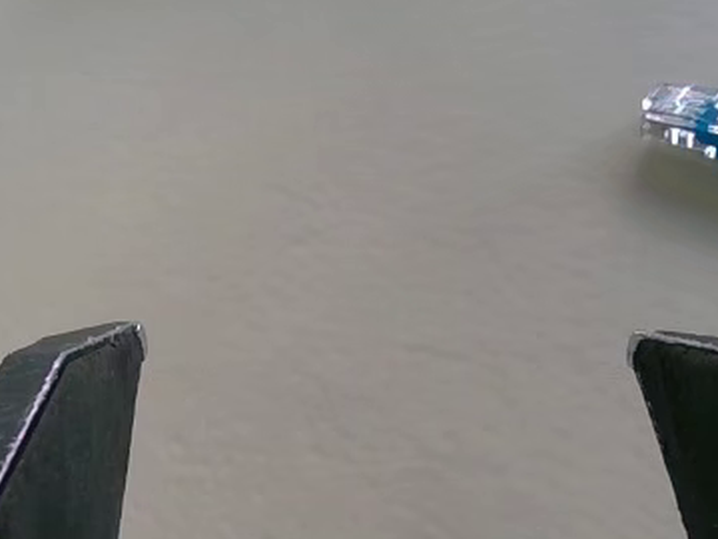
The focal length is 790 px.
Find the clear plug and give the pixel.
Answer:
(699, 114)

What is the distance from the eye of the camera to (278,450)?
16.0 centimetres

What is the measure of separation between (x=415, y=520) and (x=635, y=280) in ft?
0.200

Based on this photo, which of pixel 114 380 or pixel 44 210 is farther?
pixel 44 210

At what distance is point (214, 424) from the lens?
169 millimetres

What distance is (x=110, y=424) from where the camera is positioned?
8.6 centimetres

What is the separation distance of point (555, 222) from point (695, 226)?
0.027 m

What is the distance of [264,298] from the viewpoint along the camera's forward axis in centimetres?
18.4

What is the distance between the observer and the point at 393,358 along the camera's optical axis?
0.532ft

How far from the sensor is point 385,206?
0.185m

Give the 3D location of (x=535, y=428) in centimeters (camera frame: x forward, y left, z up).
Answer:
(14.2, -3.2, -2.9)

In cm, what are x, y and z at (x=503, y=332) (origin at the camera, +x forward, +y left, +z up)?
(15.6, -2.8, -1.3)

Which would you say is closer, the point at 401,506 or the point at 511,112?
the point at 401,506

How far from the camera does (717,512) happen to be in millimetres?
85

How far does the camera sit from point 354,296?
17.5 cm

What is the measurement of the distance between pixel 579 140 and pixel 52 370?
0.132 m

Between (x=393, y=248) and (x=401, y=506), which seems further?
(x=393, y=248)

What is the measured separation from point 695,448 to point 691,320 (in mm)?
57
